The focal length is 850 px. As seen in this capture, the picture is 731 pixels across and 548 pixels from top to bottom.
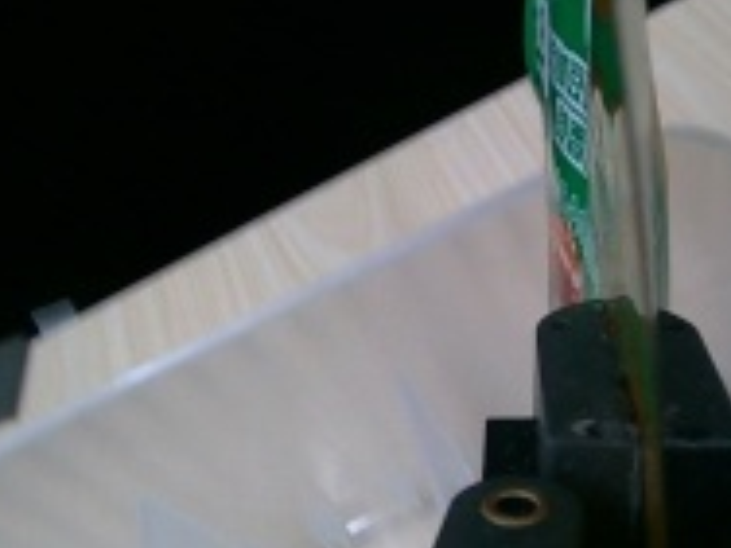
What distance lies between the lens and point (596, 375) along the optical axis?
8.6 centimetres

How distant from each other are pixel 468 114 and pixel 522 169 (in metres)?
0.05

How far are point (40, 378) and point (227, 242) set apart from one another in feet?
0.30

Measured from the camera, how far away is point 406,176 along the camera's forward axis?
0.36 metres

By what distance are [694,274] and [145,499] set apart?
0.16m

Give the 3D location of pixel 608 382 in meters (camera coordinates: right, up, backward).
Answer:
(0.025, -0.011, -0.084)

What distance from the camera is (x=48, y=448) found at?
8.59 inches

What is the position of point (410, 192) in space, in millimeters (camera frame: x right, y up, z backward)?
(20, 34, -356)

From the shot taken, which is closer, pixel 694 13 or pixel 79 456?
pixel 79 456

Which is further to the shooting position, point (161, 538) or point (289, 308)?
point (161, 538)

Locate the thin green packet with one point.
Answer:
(585, 17)

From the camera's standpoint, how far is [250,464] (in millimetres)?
237

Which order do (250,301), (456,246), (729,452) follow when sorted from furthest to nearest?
(250,301), (456,246), (729,452)

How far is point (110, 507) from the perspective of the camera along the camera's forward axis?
0.773 feet

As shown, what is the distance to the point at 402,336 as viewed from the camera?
0.725 ft

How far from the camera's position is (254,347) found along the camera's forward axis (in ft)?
0.70

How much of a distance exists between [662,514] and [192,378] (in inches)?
6.25

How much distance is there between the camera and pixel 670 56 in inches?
13.62
